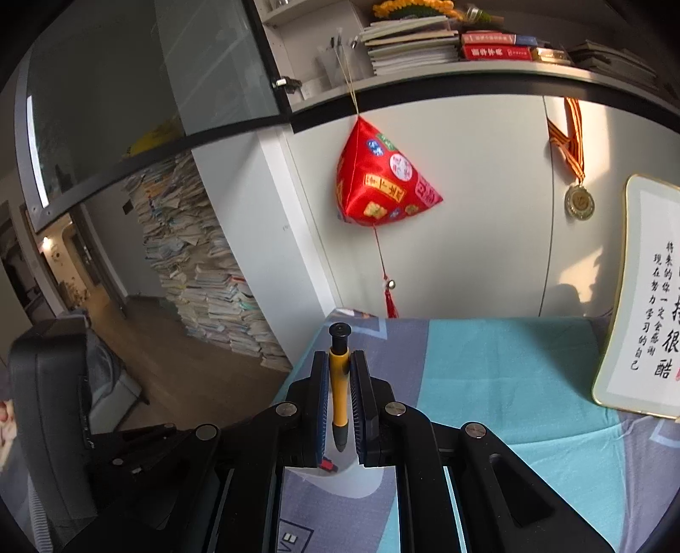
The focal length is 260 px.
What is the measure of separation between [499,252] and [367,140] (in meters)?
0.33

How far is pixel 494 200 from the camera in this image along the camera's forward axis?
0.40 meters

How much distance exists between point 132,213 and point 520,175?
7.965 feet

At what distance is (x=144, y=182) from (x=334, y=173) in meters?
0.94

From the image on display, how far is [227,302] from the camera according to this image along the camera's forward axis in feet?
3.36

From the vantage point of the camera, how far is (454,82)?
316mm

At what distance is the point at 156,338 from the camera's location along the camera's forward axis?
1.62 m

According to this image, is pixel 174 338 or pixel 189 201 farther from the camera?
pixel 174 338

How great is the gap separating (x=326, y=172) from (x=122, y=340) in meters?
2.46

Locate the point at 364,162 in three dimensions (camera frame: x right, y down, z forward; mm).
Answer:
(41, -194, 363)

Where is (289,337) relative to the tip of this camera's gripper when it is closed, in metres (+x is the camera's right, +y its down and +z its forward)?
(-0.155, 0.114, 0.693)

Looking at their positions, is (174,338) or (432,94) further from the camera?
(174,338)

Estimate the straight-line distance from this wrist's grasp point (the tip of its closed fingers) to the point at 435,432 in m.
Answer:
0.07

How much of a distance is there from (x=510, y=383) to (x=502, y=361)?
0.114 ft

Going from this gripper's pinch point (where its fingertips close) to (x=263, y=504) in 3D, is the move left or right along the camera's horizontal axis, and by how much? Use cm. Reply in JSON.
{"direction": "left", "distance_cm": 1.7}

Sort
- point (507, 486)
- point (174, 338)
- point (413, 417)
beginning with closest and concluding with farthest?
point (507, 486) < point (413, 417) < point (174, 338)

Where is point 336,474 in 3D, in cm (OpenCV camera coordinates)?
(-0.1, 12.1, 14.2)

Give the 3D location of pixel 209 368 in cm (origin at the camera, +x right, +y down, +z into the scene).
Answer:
(-66.6, 40.4, 120.9)

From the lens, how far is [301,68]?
446mm

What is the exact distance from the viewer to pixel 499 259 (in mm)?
462

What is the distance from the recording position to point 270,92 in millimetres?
426

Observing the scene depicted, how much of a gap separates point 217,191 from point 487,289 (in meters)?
0.68

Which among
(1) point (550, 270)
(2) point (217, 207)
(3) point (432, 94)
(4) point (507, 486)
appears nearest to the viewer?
(4) point (507, 486)

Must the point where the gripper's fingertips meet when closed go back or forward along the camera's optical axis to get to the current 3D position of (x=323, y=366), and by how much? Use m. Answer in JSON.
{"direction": "back", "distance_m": 0.026}

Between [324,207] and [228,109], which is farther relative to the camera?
[324,207]

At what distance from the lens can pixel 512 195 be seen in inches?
14.91

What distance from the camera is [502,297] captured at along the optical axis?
50.5cm
